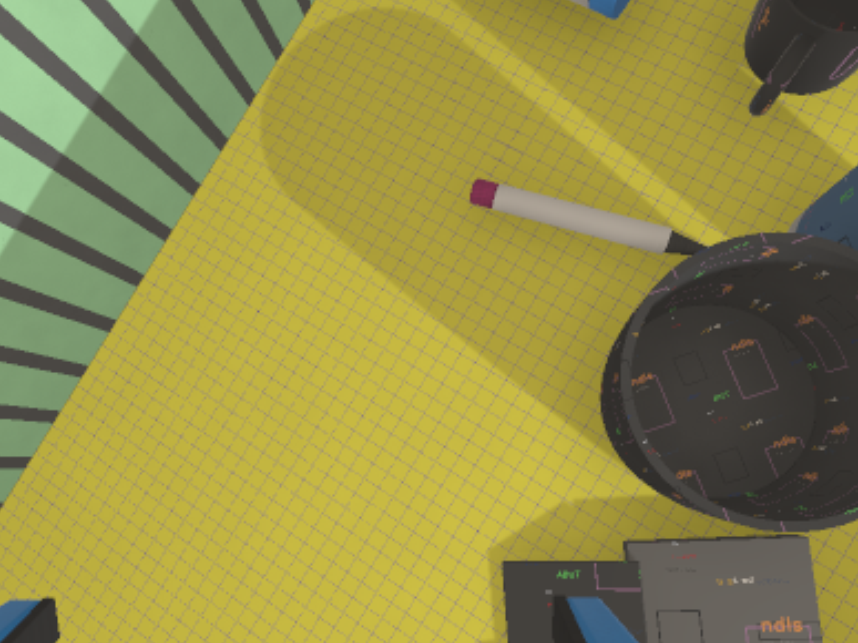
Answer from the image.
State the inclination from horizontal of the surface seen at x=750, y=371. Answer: 0°
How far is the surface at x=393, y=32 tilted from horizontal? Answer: 0°
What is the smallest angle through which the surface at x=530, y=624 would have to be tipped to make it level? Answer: 13°
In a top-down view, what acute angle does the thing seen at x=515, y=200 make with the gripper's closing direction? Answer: 20°
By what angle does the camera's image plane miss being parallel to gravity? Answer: 76°
